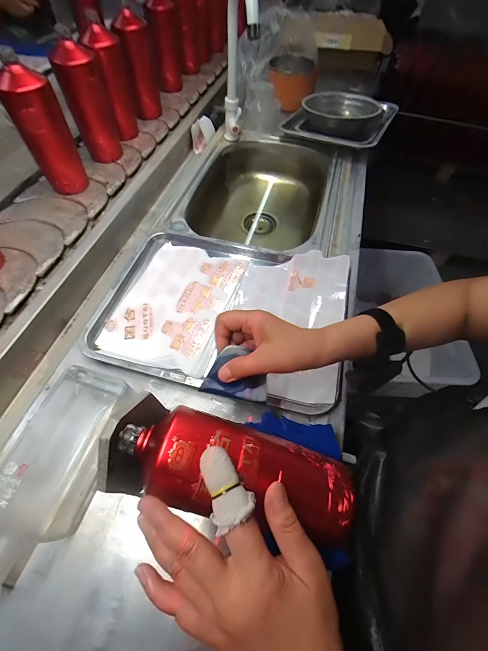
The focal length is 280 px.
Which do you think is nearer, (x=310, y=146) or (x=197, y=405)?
(x=197, y=405)

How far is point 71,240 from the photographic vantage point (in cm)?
51.8

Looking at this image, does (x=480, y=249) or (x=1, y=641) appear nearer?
(x=1, y=641)

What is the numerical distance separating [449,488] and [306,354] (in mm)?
158

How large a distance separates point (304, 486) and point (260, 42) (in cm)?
110.3

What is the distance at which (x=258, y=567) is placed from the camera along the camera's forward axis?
0.188 metres

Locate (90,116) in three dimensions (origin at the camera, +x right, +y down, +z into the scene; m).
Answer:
(-0.312, -0.425, 0.575)

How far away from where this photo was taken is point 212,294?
486 millimetres

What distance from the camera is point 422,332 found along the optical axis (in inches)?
13.40

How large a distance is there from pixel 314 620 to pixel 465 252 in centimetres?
177.6

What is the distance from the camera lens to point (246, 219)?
733mm

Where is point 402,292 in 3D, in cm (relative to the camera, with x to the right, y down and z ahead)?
(68.9, -14.5, 122.8)

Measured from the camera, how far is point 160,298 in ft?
1.580

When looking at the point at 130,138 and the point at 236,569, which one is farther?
the point at 130,138

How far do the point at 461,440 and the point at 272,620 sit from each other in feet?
0.639

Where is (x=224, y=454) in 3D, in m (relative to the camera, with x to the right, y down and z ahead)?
(-0.015, 0.102, 0.223)

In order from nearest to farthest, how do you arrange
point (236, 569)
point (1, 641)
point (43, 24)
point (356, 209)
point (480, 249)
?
point (236, 569)
point (1, 641)
point (356, 209)
point (43, 24)
point (480, 249)

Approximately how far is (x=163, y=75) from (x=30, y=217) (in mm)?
586

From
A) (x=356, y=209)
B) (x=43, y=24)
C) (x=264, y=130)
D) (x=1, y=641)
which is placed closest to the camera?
(x=1, y=641)

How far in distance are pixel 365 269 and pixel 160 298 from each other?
101.7 centimetres

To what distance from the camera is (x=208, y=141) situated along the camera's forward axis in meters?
0.784

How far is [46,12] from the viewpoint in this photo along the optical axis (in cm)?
109.5

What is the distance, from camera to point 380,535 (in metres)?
0.297
